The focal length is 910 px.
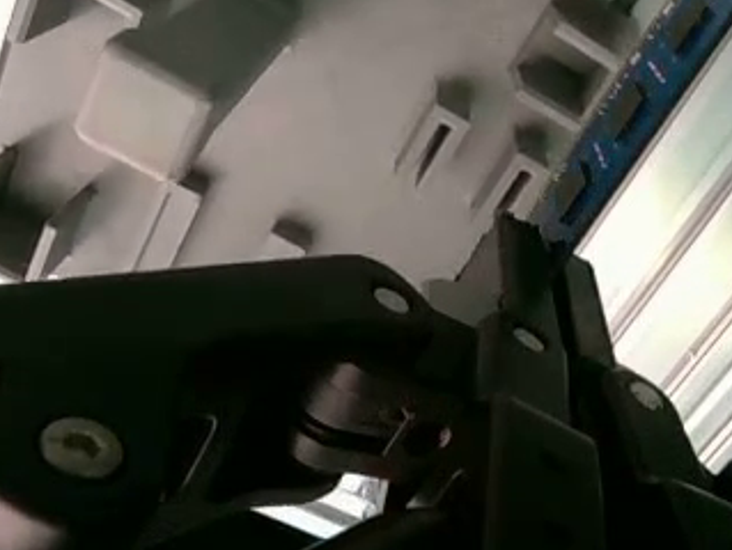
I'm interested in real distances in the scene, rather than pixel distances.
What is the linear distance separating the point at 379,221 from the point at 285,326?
11.32 inches

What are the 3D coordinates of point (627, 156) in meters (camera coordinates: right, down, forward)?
(0.045, -0.020, 0.155)

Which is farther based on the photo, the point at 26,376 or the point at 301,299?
the point at 301,299

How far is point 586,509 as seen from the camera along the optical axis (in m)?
0.088

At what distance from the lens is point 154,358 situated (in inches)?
3.57

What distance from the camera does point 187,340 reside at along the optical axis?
94 millimetres

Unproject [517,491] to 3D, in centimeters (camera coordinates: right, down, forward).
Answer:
(1.5, 2.1, 8.7)

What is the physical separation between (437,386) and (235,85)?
0.552 ft

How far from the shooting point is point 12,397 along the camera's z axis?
3.13 inches

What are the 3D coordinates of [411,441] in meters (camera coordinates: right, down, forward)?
(0.006, 0.021, 0.114)

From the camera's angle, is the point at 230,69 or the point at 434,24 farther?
the point at 434,24

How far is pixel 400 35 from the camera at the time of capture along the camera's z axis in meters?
0.356

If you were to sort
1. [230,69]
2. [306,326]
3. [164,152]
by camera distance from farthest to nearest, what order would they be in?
[230,69], [164,152], [306,326]

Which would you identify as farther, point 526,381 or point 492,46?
point 492,46

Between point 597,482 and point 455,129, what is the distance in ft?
0.861

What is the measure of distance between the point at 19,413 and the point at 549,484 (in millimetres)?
49

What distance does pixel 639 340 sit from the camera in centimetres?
40.8

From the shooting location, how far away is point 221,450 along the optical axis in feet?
0.335

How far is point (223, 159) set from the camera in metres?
0.384

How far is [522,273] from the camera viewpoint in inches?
5.68

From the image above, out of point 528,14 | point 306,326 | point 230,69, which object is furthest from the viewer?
point 528,14

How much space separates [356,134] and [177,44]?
0.128 metres

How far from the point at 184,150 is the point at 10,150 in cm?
18.2
